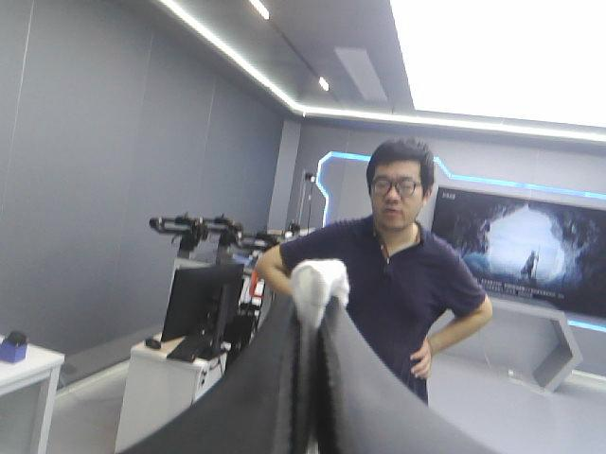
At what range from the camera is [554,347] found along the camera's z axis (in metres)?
4.752

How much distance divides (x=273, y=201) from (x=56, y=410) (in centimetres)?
368.5

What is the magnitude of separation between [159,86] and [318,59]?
1366mm

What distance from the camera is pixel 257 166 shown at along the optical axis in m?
5.632

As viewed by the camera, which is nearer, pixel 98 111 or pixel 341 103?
pixel 98 111

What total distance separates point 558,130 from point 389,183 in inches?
164.78

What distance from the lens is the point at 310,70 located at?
4383mm

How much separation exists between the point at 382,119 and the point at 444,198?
3.950ft

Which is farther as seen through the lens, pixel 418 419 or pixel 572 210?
pixel 572 210

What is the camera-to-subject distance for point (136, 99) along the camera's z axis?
3.491m

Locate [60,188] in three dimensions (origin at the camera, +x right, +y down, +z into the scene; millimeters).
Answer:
(-1508, -103, 2941)

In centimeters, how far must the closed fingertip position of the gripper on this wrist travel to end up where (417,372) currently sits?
139.7

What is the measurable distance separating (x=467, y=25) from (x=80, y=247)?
289.9cm

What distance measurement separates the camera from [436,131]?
537.5 centimetres

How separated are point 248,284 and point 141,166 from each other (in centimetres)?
137.3

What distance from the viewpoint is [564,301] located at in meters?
4.839

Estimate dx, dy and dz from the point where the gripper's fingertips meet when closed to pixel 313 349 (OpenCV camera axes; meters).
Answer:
(0.001, 0.000, -0.019)

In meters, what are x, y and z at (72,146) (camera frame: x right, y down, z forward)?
(-1.451, -0.374, 2.981)

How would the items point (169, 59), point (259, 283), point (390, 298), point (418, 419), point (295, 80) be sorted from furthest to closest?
1. point (295, 80)
2. point (169, 59)
3. point (259, 283)
4. point (390, 298)
5. point (418, 419)

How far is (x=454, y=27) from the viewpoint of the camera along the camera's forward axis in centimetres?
298.5

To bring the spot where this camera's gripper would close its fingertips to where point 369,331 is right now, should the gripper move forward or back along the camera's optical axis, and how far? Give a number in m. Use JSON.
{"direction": "forward", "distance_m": 1.297}

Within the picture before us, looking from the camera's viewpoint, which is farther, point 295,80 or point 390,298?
point 295,80

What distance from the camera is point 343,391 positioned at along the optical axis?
0.250 feet

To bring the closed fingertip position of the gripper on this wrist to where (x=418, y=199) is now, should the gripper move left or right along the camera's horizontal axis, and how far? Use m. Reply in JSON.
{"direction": "right", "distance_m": 0.357}

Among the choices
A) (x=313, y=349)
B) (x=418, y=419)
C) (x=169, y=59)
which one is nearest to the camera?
(x=418, y=419)

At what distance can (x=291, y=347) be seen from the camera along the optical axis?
9.2cm

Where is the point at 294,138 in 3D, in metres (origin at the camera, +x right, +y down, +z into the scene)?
(-0.105, -0.878, 6.140)
